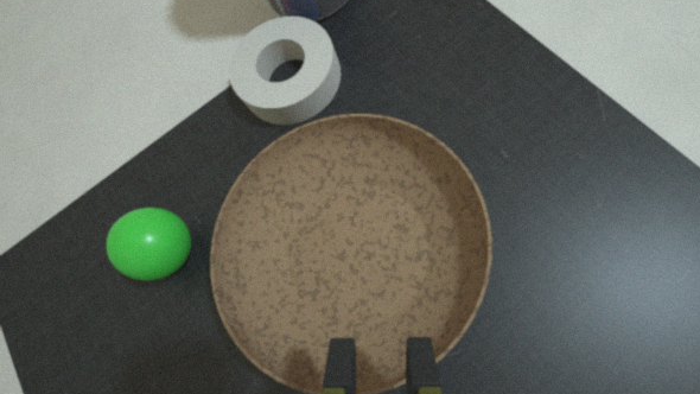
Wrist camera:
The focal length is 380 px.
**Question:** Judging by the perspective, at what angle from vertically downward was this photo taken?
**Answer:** 24 deg

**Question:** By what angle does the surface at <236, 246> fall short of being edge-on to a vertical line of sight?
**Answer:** 36 deg

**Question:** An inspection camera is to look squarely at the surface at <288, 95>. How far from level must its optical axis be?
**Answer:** 90 deg

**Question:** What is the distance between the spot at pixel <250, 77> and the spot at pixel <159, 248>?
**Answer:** 4 in

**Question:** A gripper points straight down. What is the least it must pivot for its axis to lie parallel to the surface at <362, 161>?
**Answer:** 58 deg

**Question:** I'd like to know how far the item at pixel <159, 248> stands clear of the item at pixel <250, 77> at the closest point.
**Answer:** 3 in

